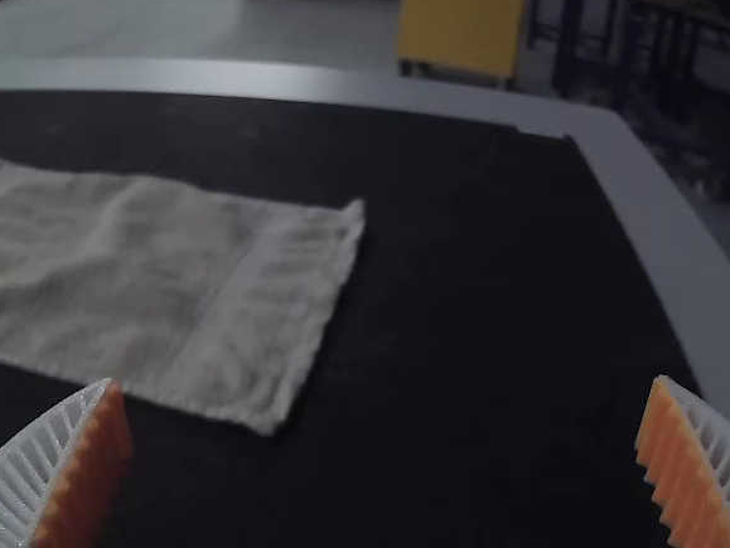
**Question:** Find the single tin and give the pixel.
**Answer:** I'd need a view that shows the single tin, and this one doesn't.

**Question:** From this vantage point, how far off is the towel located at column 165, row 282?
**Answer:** ~18.4 in

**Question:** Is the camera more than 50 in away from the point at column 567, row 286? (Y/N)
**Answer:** N

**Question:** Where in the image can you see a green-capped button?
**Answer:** I don't see any green-capped button in this image.

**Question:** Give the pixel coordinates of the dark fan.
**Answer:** I'd need a view that shows the dark fan, and this one doesn't.

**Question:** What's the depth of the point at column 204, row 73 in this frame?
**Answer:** ~39.4 in

